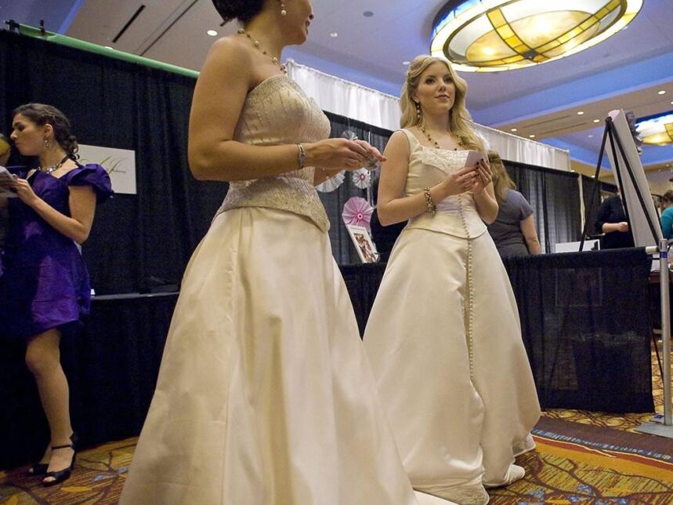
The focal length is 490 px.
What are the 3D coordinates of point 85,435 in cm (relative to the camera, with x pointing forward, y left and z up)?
(281, 137, -101)

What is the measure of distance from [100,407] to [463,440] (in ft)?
7.00

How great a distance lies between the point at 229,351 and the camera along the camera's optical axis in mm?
1061

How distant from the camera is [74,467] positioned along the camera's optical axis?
2.52 metres

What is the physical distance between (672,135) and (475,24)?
7965mm

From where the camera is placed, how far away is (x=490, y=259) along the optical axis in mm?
1885

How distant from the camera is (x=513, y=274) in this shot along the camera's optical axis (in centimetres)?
310

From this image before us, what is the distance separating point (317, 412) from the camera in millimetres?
1082

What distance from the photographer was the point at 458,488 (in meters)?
1.63

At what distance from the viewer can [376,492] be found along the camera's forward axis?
3.85 feet

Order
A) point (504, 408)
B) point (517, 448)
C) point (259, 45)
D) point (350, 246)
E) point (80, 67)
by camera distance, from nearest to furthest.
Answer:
point (259, 45) < point (504, 408) < point (517, 448) < point (80, 67) < point (350, 246)

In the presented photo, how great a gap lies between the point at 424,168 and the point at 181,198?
2.59 meters

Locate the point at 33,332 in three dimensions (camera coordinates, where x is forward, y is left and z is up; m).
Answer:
(2.36, 1.37, -0.37)

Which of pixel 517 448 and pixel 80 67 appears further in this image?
pixel 80 67

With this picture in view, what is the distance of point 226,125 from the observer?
1.18m

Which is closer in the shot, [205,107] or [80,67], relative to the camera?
[205,107]

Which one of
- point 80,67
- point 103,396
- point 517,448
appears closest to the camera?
point 517,448

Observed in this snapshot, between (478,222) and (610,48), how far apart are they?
323 inches

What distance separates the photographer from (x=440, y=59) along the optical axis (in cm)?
204

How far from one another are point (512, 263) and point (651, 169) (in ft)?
56.1

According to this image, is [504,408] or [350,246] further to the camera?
[350,246]

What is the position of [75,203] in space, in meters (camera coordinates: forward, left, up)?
(2.49, 1.24, 0.23)

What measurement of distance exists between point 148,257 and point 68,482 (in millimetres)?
1808
